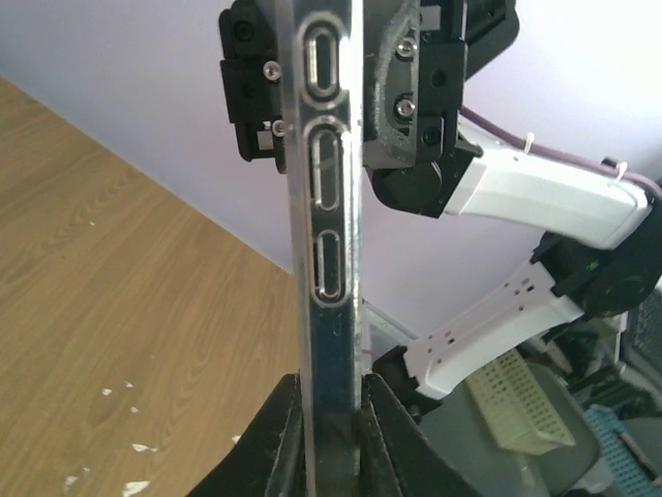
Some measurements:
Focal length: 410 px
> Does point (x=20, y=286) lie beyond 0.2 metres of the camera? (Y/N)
Y
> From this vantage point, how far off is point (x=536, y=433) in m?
0.763 metres
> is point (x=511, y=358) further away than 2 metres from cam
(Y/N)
N
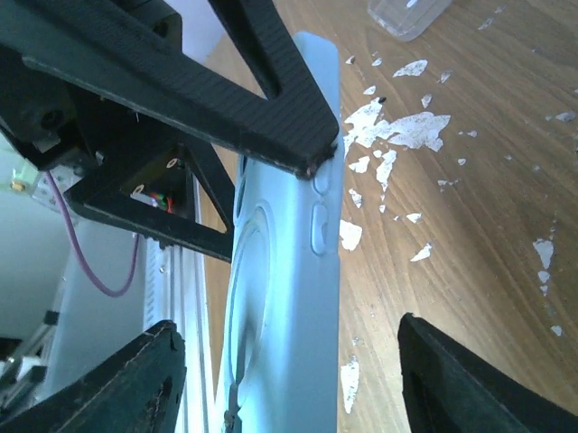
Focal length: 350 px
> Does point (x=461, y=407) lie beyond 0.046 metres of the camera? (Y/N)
Y
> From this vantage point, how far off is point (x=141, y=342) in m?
0.081 metres
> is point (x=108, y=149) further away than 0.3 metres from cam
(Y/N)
N
